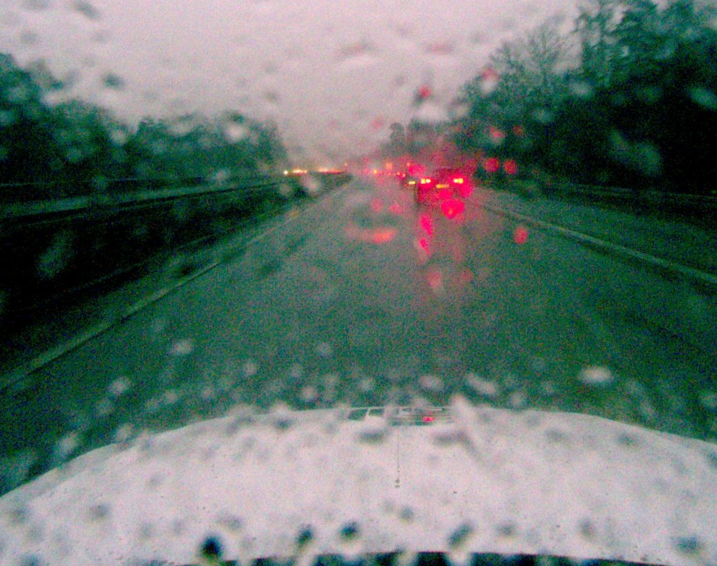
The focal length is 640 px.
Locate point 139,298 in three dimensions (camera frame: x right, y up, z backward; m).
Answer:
(-2.56, -0.14, -7.77)

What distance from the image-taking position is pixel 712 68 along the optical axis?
83.9 ft

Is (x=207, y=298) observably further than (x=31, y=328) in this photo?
Yes

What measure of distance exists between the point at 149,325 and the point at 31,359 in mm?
1152

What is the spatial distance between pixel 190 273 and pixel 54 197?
2.53 meters

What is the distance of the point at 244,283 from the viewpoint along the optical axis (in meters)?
8.72

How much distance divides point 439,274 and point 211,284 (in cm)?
309

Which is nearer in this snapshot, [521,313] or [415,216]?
[521,313]

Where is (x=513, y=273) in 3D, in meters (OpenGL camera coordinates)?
(2.19, 0.14, -8.97)

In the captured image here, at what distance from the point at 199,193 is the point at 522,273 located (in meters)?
11.5

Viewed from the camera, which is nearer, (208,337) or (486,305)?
(208,337)

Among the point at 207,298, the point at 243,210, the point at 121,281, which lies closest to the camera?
the point at 207,298

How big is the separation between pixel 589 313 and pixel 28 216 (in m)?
8.45

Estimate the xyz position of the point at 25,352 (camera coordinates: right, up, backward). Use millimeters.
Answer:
(-2867, -554, -5861)

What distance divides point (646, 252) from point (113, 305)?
851 centimetres

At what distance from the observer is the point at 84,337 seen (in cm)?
617

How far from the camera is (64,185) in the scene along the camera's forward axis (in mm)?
9733

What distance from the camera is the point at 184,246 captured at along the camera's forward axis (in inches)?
494

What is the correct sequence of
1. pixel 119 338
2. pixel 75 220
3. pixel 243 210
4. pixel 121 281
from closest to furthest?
pixel 119 338 < pixel 121 281 < pixel 75 220 < pixel 243 210

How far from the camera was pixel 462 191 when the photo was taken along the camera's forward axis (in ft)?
75.9

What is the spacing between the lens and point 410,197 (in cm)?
2334

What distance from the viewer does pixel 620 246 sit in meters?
12.0

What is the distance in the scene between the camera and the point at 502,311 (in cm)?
669
